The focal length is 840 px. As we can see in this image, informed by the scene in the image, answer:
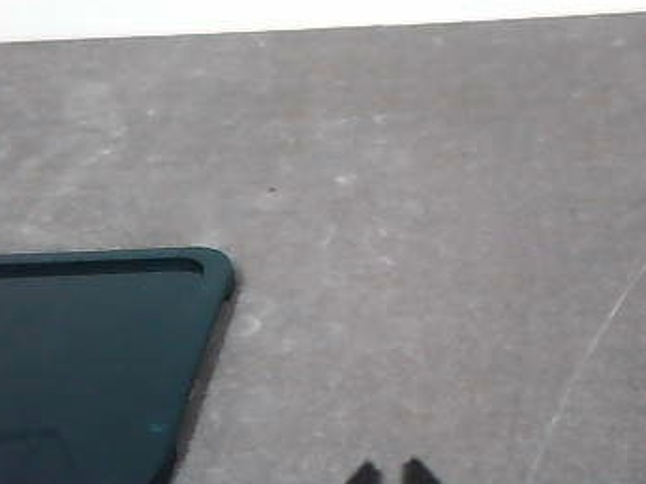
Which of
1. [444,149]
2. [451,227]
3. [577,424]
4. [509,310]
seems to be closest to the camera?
[577,424]

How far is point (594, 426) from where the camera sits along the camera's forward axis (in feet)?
0.932

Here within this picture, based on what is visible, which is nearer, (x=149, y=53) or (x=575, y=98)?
(x=575, y=98)

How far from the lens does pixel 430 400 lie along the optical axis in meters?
0.305

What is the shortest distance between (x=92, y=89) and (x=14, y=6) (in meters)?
0.150

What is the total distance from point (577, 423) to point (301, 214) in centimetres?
19.6

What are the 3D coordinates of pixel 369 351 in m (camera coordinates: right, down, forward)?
(0.018, 0.044, 0.334)

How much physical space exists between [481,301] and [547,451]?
0.092 metres

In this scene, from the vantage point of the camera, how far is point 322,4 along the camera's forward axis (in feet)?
2.271

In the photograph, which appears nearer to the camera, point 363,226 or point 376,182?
point 363,226

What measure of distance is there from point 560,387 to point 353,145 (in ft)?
0.789

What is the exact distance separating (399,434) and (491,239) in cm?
13.8

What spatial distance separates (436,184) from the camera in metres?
0.452

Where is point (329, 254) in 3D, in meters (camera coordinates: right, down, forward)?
(0.003, 0.006, 0.401)

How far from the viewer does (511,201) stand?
428 mm

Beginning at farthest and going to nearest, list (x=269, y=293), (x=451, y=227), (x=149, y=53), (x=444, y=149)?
(x=149, y=53)
(x=444, y=149)
(x=451, y=227)
(x=269, y=293)

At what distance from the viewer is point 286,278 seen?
38.6cm

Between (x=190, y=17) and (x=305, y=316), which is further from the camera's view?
(x=190, y=17)

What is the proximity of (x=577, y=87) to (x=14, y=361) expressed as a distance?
38.8 centimetres

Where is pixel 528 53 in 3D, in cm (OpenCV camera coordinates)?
(15.0, -13.8, 61.8)

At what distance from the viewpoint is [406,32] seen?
685mm

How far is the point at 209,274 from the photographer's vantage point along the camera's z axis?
38.1cm

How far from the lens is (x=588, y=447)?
0.276m
